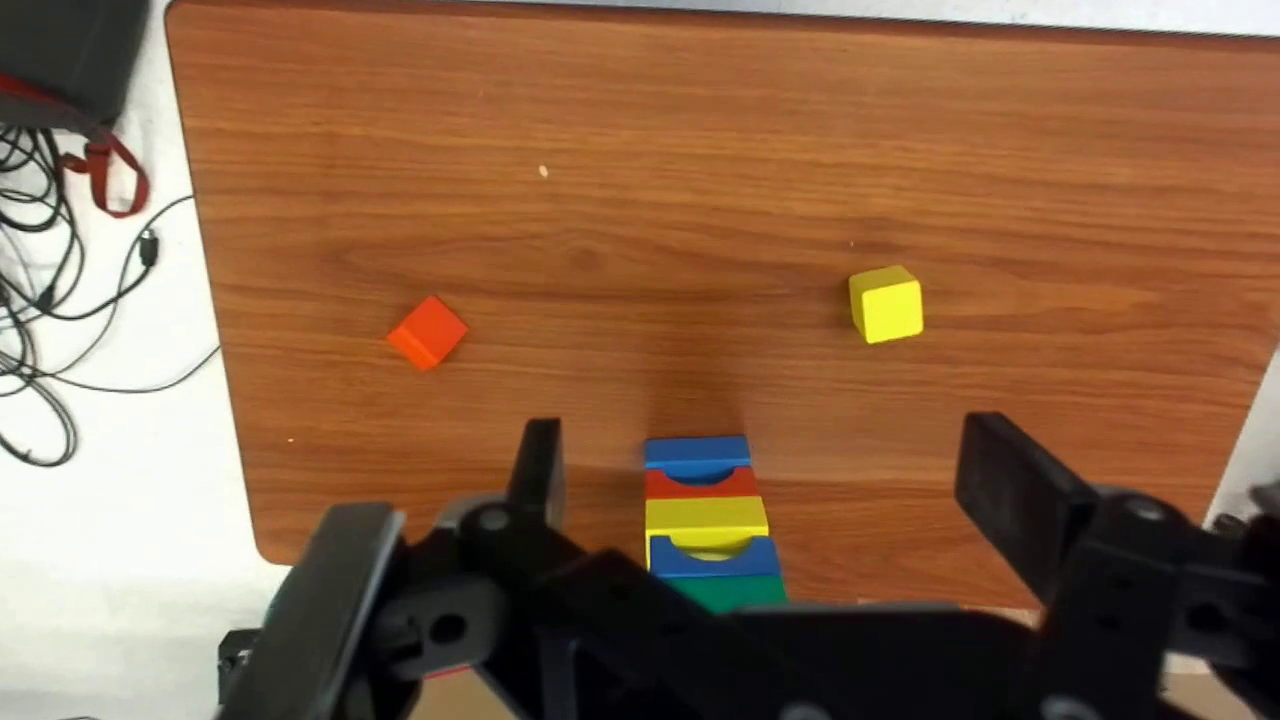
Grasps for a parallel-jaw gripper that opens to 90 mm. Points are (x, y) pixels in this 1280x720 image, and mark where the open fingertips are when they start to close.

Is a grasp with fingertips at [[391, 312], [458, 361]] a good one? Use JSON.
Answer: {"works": true}

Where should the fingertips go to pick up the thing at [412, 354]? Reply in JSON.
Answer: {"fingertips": [[391, 304], [459, 366]]}

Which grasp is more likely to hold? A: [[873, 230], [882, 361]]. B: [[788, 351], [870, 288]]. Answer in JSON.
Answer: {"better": "A", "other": "finger_hits_object"}

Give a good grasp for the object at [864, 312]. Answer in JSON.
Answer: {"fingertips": [[831, 307], [928, 288]]}

